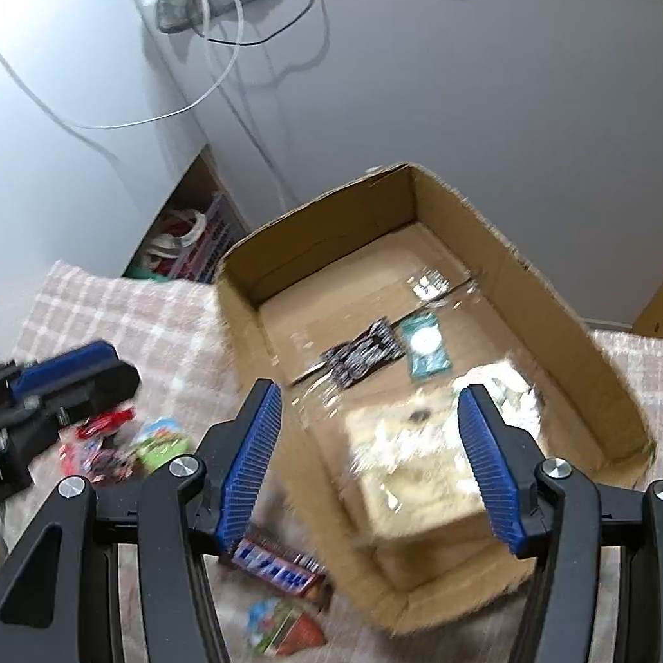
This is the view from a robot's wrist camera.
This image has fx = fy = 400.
**Question:** Width across the black packet near (364, 356), please. No need to be exact.
**Answer:** About 3 cm.

**Question:** how long the black packet near (364, 356) in real life
No need to be exact.
**Answer:** About 5 cm.

**Question:** What's the depth to the cardboard box near (557, 308)? No need to be exact.
**Answer:** About 20 cm.

